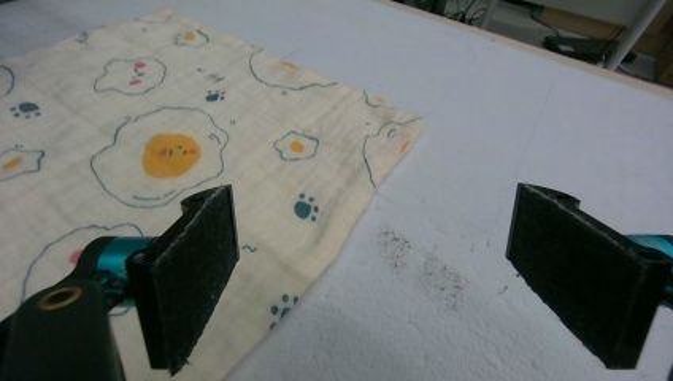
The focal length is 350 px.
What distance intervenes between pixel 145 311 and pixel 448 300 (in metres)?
0.133

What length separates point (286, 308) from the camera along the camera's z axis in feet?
0.497

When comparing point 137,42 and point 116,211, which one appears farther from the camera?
point 137,42

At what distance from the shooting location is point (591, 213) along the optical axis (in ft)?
0.669

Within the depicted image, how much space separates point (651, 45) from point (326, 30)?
2210 mm

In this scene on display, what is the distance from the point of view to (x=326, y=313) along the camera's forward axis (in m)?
0.151

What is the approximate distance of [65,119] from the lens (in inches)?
8.87

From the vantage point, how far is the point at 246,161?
0.211 meters

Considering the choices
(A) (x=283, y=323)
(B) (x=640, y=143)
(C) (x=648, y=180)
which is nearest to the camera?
(A) (x=283, y=323)

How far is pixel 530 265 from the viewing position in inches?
3.57

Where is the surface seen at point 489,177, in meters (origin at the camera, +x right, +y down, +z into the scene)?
(0.097, -0.008, 0.218)

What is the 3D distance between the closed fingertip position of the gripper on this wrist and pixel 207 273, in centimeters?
5.2

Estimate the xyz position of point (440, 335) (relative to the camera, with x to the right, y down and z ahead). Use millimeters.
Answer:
(45, 63, 148)

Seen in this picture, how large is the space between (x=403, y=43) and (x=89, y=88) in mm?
271

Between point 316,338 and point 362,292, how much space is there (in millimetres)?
29

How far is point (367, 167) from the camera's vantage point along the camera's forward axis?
216mm

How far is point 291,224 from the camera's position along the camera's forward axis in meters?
0.182

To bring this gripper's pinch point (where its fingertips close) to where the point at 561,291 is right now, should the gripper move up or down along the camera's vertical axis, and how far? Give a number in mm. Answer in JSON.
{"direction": "down", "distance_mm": 17}

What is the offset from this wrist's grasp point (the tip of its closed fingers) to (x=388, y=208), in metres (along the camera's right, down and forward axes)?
(0.020, 0.004, 0.082)

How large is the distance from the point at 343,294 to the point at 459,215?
0.084 metres

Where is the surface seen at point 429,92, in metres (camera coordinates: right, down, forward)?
(0.076, -0.079, 0.280)

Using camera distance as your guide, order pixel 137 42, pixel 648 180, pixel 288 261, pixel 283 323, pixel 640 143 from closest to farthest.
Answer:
1. pixel 283 323
2. pixel 288 261
3. pixel 648 180
4. pixel 640 143
5. pixel 137 42

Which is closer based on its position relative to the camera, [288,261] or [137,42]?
[288,261]

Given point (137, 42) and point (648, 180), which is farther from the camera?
point (137, 42)

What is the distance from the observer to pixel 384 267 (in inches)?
6.65

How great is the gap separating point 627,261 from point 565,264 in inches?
0.61

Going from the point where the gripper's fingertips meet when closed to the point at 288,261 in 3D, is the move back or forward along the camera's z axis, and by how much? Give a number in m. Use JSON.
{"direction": "forward", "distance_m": 0.055}
